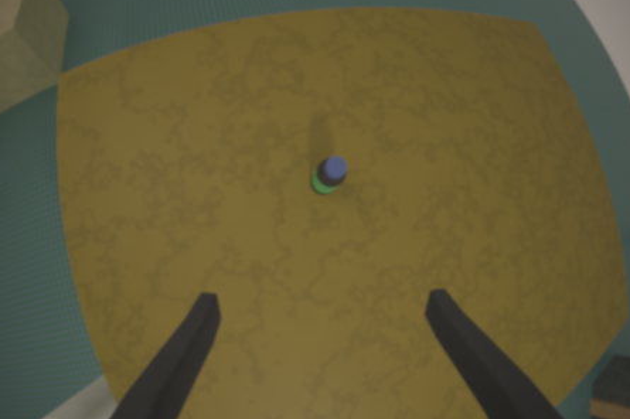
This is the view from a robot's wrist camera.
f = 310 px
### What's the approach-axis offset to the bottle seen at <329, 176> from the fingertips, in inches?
11.9 inches

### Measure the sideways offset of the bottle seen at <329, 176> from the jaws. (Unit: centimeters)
right 2.5 centimeters

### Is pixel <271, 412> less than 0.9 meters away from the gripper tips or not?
yes

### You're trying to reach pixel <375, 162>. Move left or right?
right

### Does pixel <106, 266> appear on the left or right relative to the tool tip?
left

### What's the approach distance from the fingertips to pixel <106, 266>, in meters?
0.251 meters

